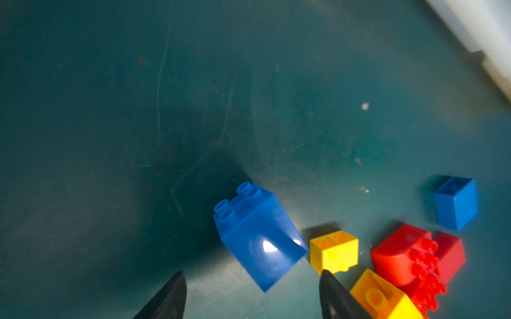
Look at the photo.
### Looking at the image, does the yellow brick at pixel 334,248 sit to the right of the end effector?
Yes

### The blue brick at pixel 259,235: lateral and vertical shift needed to align the TCP? Measure in m.
0.003 meters right / 0.023 meters up

### How far is the yellow brick at pixel 334,248 in front of your fingers, counting only the direction they point? Measure in m.
0.023 meters

### Depth to the blue brick at pixel 259,235, please. Measure in m.
0.084 meters

